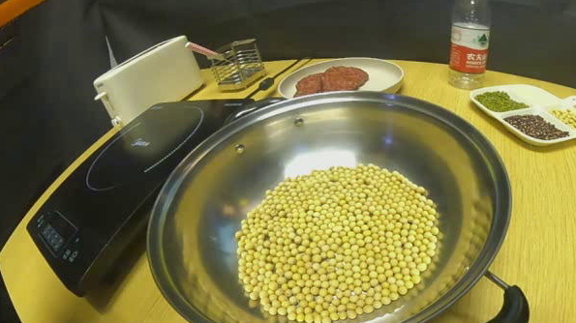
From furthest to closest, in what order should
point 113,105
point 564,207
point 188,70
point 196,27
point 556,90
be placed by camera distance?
1. point 196,27
2. point 188,70
3. point 113,105
4. point 556,90
5. point 564,207

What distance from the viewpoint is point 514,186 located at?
0.825ft

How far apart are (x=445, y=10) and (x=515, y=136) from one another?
0.35m

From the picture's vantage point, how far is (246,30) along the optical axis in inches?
29.39

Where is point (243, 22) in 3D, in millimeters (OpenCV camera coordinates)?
(-136, -412, 733)

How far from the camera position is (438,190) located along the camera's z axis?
224mm

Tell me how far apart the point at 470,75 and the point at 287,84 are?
31.3 centimetres

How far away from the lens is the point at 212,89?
0.70m

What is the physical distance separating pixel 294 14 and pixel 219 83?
25.0 centimetres

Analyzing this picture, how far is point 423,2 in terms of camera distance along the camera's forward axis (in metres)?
0.50

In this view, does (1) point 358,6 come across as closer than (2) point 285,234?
No

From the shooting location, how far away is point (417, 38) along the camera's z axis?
1.845 feet

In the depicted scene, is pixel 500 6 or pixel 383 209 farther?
pixel 500 6

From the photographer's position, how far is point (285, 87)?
1.790 feet

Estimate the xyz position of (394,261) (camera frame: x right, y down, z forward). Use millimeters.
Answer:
(74, 79, 198)

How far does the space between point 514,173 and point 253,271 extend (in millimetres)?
284

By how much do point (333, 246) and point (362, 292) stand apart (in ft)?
0.16

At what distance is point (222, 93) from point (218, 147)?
0.41 m

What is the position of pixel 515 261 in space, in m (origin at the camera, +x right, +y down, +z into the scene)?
(0.176, 0.082, 0.182)

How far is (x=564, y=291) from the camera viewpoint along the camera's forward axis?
143 millimetres

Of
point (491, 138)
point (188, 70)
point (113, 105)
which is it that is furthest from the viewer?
point (188, 70)

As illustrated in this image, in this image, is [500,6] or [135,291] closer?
[135,291]

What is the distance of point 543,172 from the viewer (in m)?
0.25
